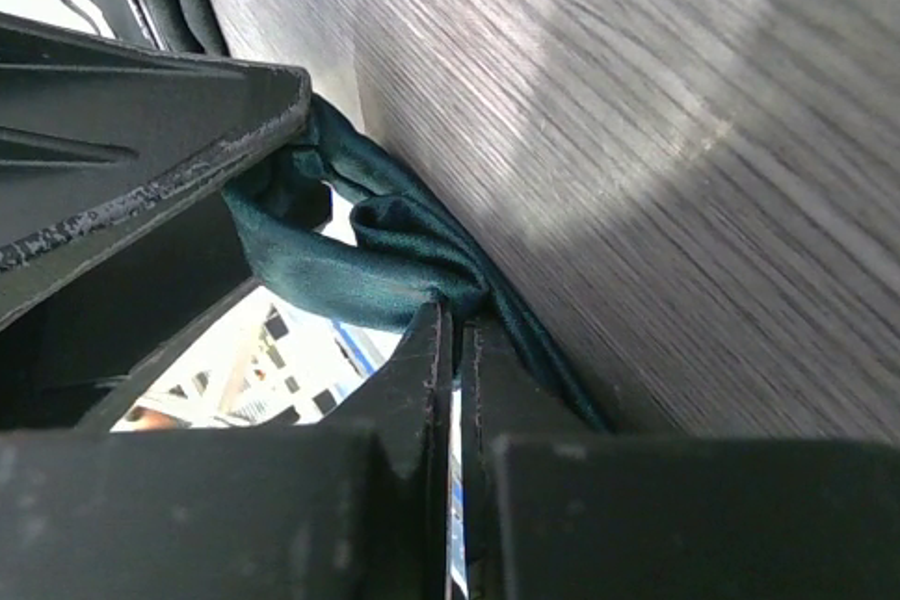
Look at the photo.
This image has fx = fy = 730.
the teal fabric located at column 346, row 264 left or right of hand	left
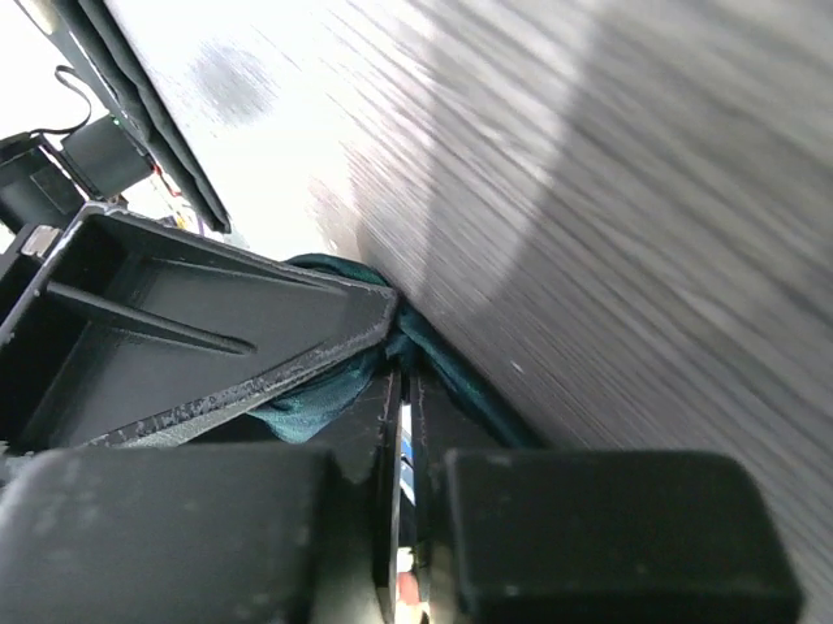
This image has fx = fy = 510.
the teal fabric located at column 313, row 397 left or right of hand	left
